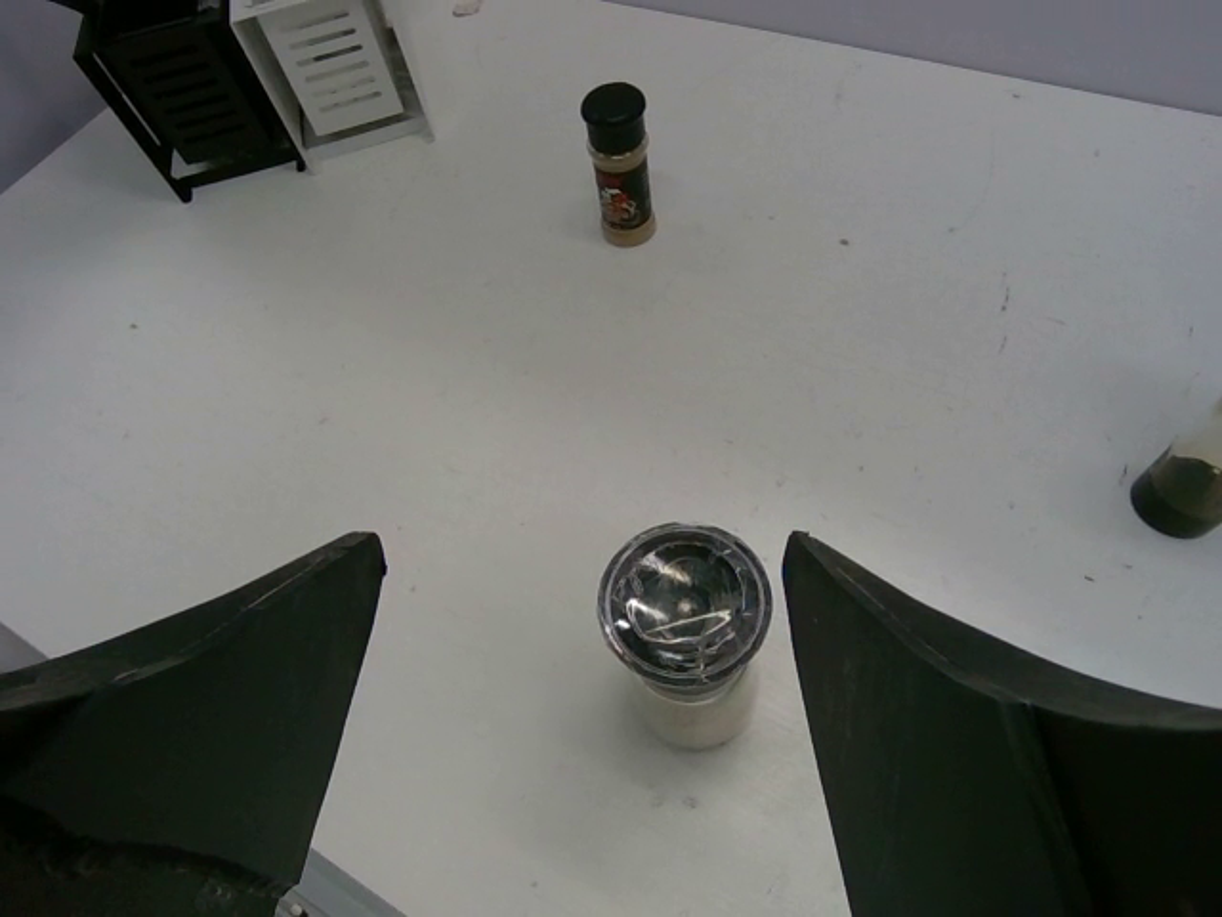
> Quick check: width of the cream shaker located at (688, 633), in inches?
2.2 inches
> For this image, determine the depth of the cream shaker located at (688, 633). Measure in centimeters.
26.7 centimeters
